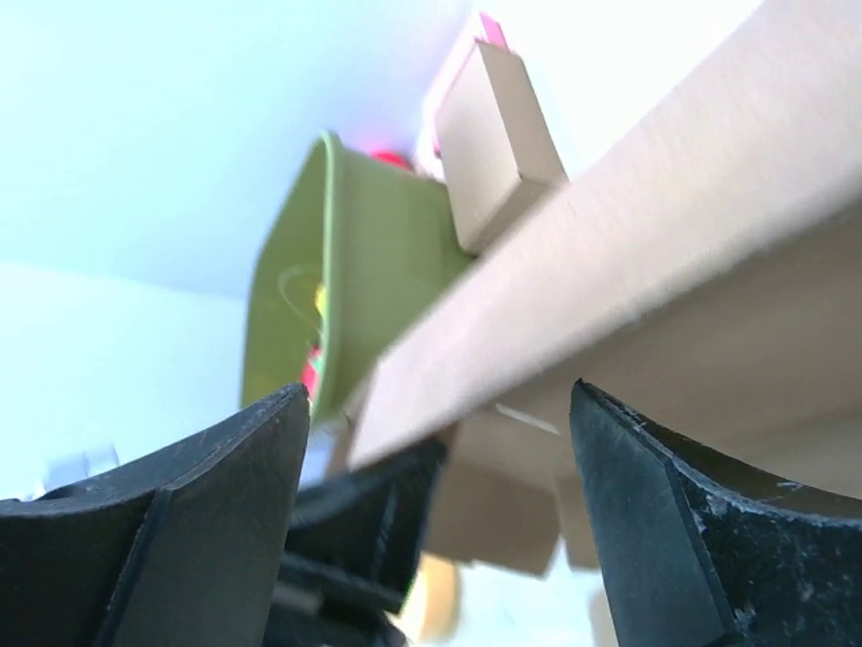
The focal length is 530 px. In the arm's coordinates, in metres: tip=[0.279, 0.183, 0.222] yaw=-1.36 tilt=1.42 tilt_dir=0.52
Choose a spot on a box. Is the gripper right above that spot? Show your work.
Box: pixel (499, 154)
Spot straight below the gripper: (846, 440)
Error right in the picture ≈ -0.164 m
Error up in the picture ≈ 0.246 m
Picture right, in the arm's axes = (cos(yaw), sin(yaw)) = (cos(-1.36), sin(-1.36)) = (0.209, -0.978)
Picture up, in the arm's axes = (-sin(yaw), cos(yaw)) = (0.978, 0.209)
Move = error right × picture right + error up × picture up = -0.164 × (0.209, -0.978) + 0.246 × (0.978, 0.209) = (0.206, 0.212) m
New position = tip + move = (0.279, 0.183) + (0.206, 0.212) = (0.485, 0.395) m
Length of the move = √(0.206² + 0.212²) = 0.296 m
Lined up (within 0.02 m)? 0.296 ≥ 0.02, so no
